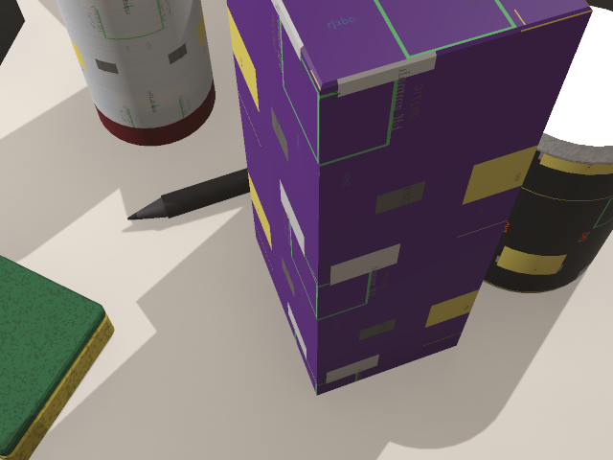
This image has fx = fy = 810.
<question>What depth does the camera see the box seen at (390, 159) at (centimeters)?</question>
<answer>20.3 cm</answer>
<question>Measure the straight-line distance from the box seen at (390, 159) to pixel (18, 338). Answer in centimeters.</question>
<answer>19.8 cm</answer>
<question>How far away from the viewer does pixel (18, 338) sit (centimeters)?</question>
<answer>33.0 cm</answer>
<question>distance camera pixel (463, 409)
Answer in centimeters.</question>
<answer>33.8 cm</answer>
